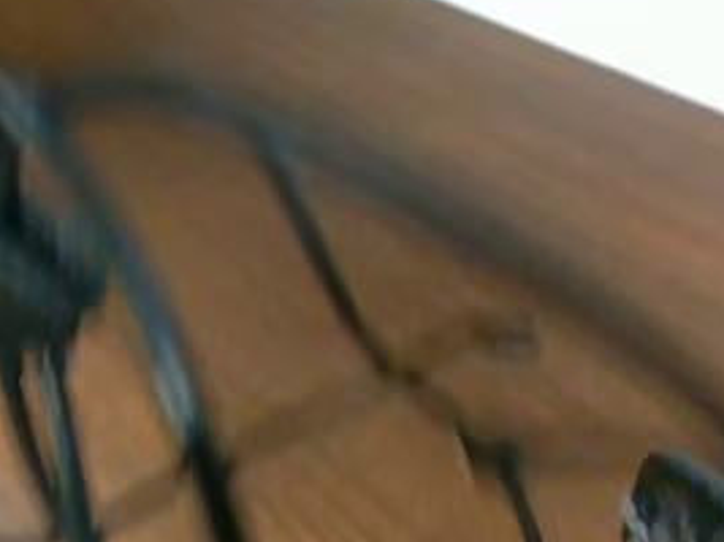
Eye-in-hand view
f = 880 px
What distance separates pixel x=662, y=299 from the camera? Use a full sentence.
The estimated depth of pixel x=662, y=299 from the camera is 22 inches.

In three-dimensional space, how far apart are pixel x=684, y=191 and pixel x=662, y=299? Use a full sentence.
Pixel x=684, y=191 and pixel x=662, y=299 sit about 4 inches from each other.

Let me know the depth of pixel x=391, y=158. Use a full sentence.
The distance from the camera to pixel x=391, y=158 is 26 inches.

what depth is pixel x=391, y=375 at
Use a full sentence.
Looking through the camera, pixel x=391, y=375 is about 21 inches away.

Looking at this photo, what's the depth of pixel x=408, y=134? Use a full sentence.
Pixel x=408, y=134 lies at roughly 27 inches from the camera.

Pixel x=684, y=191: less than 20 inches from camera? Reply YES or NO.
NO

What's the distance to pixel x=223, y=139 from the camera position? Use a full sentence.
The distance from the camera to pixel x=223, y=139 comes out to 27 inches.

